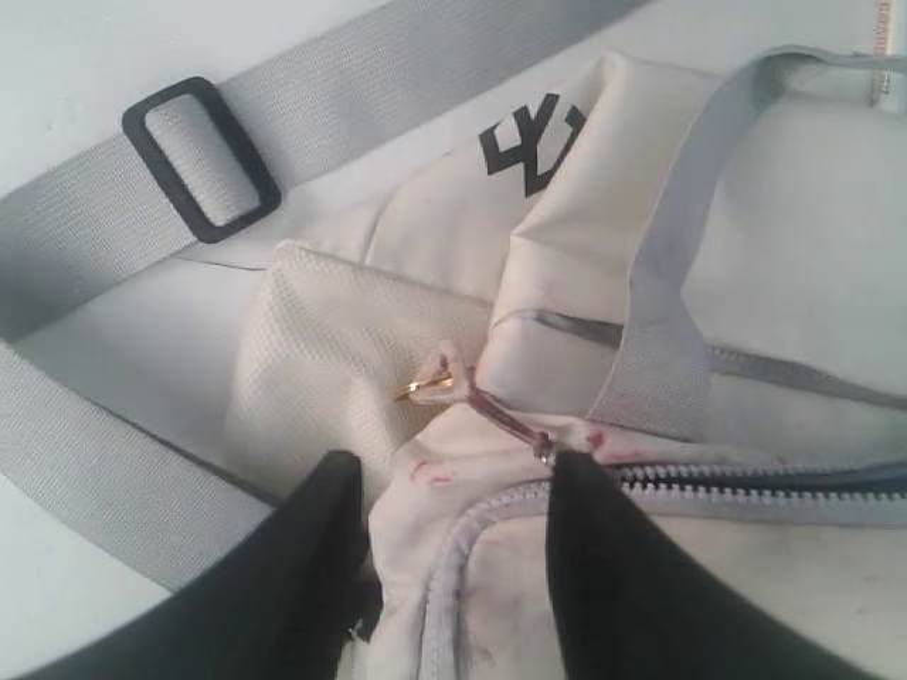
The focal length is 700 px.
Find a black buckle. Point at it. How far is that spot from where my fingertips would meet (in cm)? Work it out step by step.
Where the fingertips would meet: pixel (461, 494), depth: about 12.0 cm
Black buckle: pixel (200, 88), depth: about 21.5 cm
Ahead = object depth - fingertip depth = 21.5 - 12.0 = 9.5 cm
Right of the fingertips: about -7.8 cm
Down from the fingertips: about -9.9 cm
Distance = sqrt(ahead^2 + right^2 + down^2) = sqrt(9.5^2 + (-7.8)^2 + (-9.9)^2) = 15.8 cm
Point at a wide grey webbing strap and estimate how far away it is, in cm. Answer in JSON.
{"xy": [656, 388], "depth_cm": 20.2}
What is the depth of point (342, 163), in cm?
23.1
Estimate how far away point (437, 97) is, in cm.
23.5
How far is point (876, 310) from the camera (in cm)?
26.2
